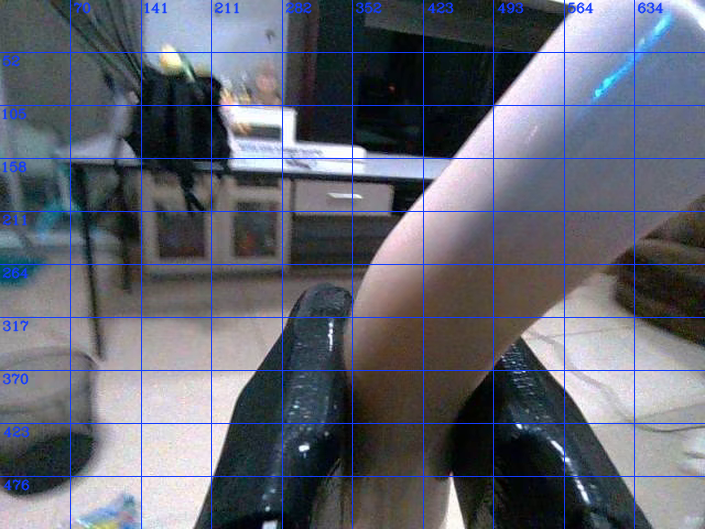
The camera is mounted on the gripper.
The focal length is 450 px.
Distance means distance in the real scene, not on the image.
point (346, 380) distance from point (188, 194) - 1206 millimeters.
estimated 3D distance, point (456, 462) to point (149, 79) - 1252 millimeters.
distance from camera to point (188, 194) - 1176 millimeters.
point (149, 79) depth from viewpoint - 1107 millimeters.
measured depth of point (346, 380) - 65 millimeters.
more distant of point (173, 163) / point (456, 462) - Point (173, 163).
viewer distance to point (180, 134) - 1120 millimeters.
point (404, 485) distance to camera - 71 millimeters.
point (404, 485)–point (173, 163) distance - 1265 millimeters.
